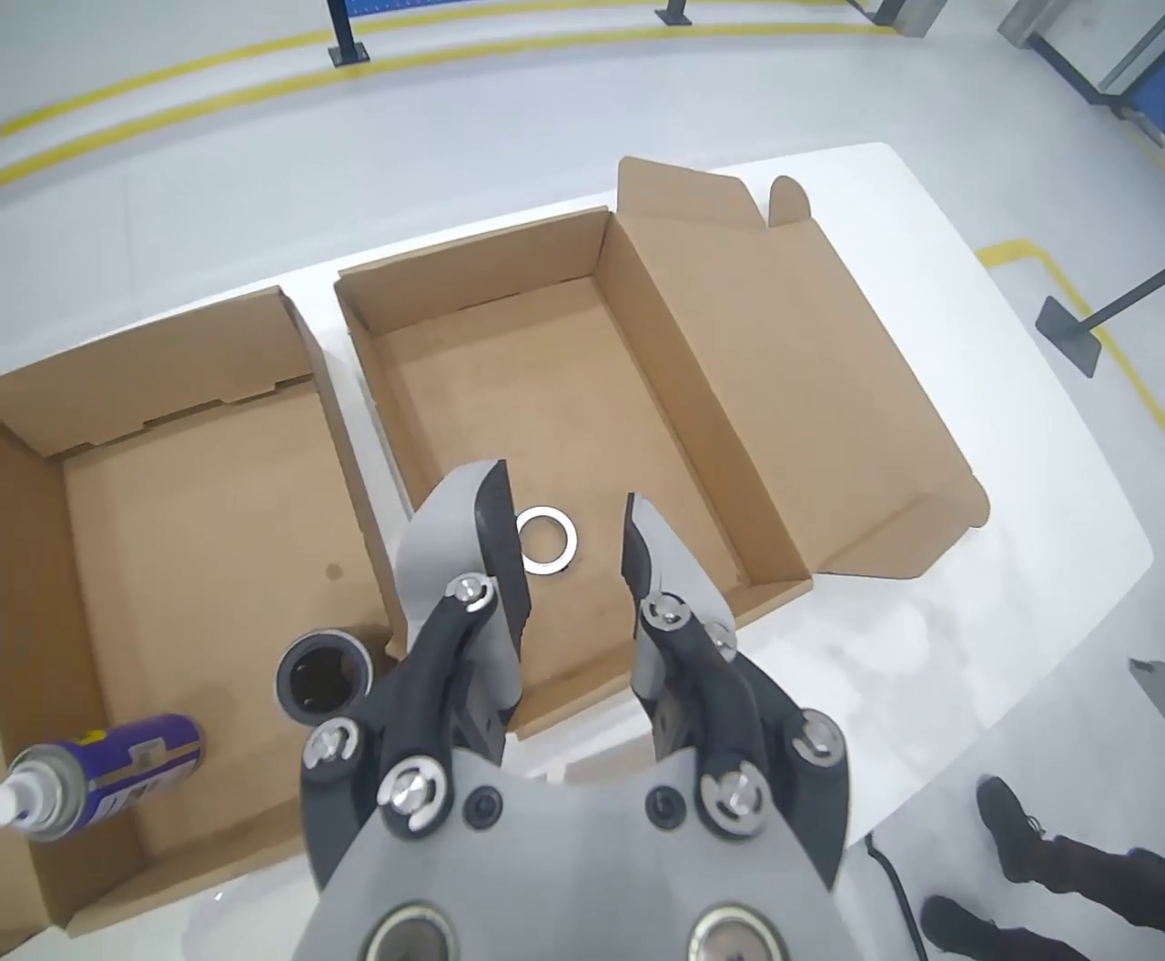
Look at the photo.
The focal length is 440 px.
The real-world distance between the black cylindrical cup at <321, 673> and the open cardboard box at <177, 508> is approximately 7.1 inches.
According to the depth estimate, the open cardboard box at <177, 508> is 11.6 inches from the camera.
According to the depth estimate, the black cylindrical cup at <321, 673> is 9.1 inches from the camera.
